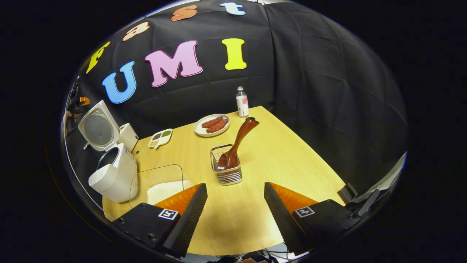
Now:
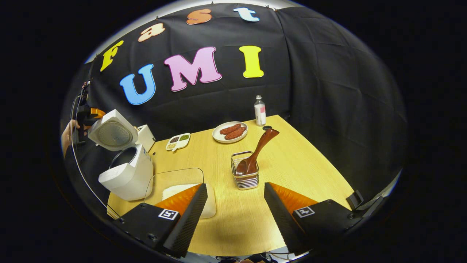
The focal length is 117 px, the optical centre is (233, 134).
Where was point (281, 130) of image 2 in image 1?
[263, 121]
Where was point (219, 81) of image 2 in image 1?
[200, 74]
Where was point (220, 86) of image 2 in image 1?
[202, 79]
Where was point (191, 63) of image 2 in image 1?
[172, 57]
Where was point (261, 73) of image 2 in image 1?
[244, 65]
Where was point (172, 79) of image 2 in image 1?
[152, 75]
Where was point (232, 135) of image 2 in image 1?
[214, 128]
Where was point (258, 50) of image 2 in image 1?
[242, 42]
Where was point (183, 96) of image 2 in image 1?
[164, 91]
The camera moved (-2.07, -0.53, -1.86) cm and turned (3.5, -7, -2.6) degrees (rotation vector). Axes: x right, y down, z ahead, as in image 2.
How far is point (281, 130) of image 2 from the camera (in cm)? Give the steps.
Same point in image 1: (263, 121)
Lens distortion: small
Without the rotation = (263, 121) rotated by (-3.5, 7, 2.6) degrees = (279, 130)
Shift in x = 279 - 281 = -2 px, too small to triangulate
Estimated depth: about 57.5 cm
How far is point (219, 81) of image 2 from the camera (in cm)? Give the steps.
Same point in image 1: (200, 74)
Lens distortion: too large to triangulate
Estimated depth: about 69.5 cm
